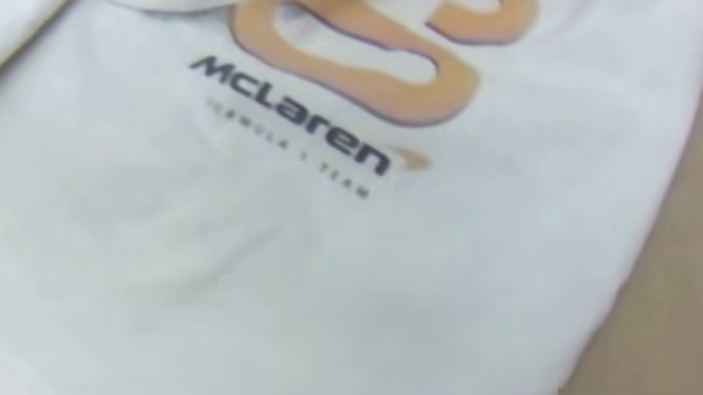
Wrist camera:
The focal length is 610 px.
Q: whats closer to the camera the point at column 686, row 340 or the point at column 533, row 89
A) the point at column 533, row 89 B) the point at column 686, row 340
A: B)
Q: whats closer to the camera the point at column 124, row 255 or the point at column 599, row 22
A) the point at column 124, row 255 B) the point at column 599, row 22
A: A)
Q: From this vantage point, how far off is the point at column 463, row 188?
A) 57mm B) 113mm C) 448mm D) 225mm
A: D)
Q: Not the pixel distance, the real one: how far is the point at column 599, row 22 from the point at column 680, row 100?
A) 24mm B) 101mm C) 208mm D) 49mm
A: D)
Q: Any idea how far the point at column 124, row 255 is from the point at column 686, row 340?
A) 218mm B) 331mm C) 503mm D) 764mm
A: A)
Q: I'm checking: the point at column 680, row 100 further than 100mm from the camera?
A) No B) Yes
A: B)
